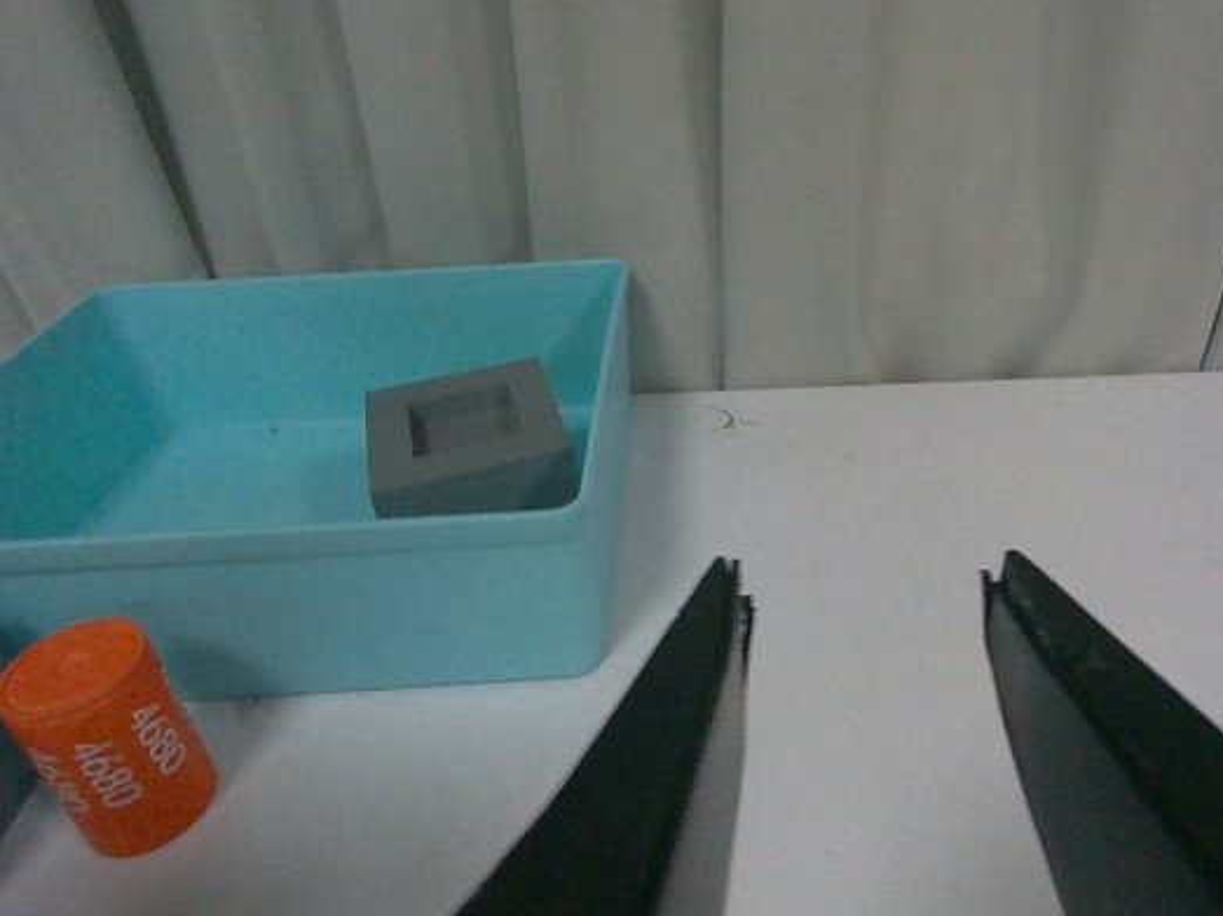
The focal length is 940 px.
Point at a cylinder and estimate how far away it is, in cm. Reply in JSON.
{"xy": [106, 734], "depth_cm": 31.9}
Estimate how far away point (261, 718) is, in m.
0.402
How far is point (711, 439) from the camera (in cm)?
57.1
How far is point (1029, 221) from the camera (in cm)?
56.3
